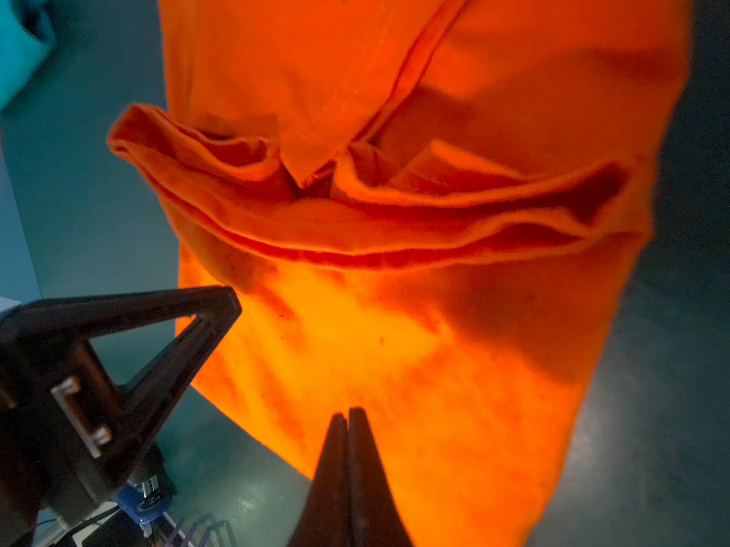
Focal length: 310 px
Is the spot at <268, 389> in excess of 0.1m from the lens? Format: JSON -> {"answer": true}
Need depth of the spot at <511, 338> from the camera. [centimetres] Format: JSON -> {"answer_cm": 10.5}
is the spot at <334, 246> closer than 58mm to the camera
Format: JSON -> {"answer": false}
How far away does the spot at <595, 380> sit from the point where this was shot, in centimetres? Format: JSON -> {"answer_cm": 11.6}
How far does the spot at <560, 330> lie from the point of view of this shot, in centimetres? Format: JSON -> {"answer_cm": 10.0}
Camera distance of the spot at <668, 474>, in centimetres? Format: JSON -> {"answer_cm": 11.4}
